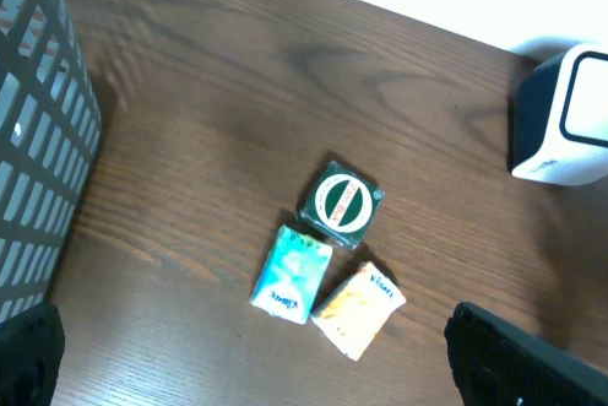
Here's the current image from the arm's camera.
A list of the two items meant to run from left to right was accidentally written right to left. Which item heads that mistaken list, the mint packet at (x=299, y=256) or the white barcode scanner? the white barcode scanner
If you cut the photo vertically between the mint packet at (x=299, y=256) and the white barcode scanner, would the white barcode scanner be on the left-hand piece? no
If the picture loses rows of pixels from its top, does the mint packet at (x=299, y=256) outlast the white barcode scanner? yes
